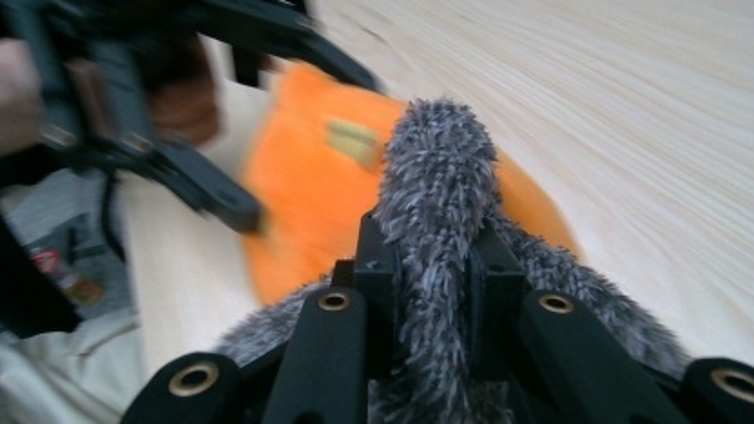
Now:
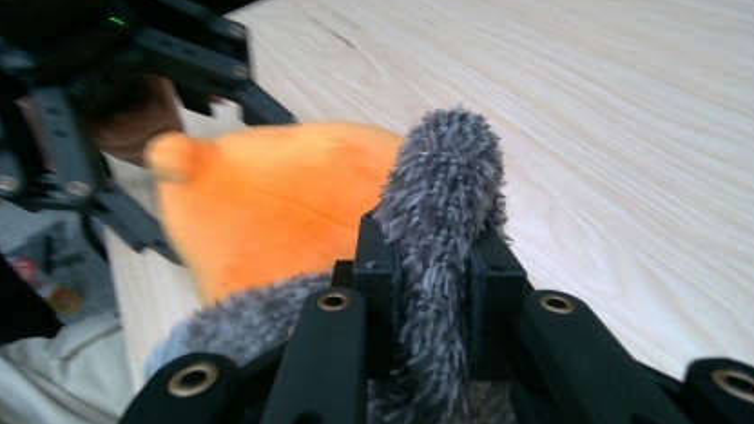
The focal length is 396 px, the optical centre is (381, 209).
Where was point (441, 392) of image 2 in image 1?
moved
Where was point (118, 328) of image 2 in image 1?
[135, 326]
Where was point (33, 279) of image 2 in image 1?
[55, 270]
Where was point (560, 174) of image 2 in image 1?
[612, 181]
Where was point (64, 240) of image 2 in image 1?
[87, 231]
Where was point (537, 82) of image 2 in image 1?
[583, 81]
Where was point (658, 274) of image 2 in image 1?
[732, 296]
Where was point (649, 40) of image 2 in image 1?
[708, 37]
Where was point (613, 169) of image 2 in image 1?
[672, 176]
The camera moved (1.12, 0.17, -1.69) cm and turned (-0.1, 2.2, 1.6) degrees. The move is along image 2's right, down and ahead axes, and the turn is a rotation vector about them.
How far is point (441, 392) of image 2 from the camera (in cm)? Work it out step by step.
In image 1: it moved, so can't triangulate
Depth ≈ 7.1 cm
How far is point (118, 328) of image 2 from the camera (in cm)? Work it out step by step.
In image 1: (135, 326)
Lens distortion: small
With the camera's turn undone = (135, 326) rotated by (0.1, -2.2, -1.6) degrees = (117, 335)
Shift in y = 335 - 328 = 7 px, too small to triangulate
Depth ≈ 35.4 cm
